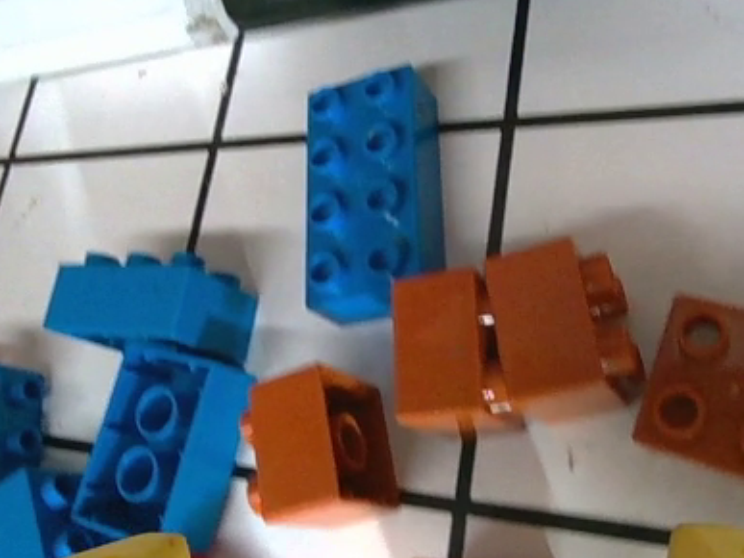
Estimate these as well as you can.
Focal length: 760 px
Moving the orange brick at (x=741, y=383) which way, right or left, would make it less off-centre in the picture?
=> Left.
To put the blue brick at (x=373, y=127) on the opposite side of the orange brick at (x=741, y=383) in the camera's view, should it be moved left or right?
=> Right.
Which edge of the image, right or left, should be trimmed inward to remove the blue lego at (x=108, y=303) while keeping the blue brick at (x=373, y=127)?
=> Left.
